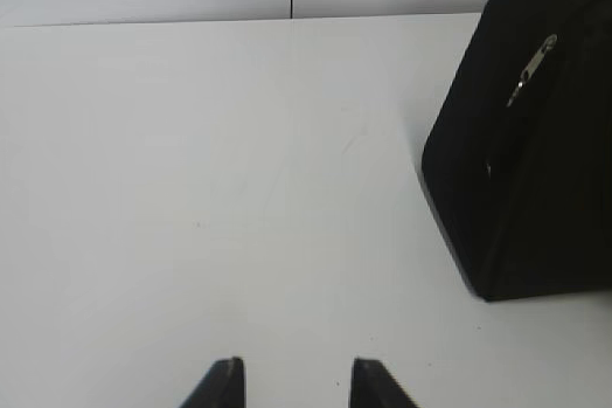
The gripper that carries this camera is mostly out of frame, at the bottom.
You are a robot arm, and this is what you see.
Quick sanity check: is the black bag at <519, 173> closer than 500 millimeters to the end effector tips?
Yep
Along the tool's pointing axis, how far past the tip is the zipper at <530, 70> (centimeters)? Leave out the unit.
25.1
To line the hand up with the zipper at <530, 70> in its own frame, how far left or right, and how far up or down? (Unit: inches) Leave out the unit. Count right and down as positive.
(5.5, -1.9)
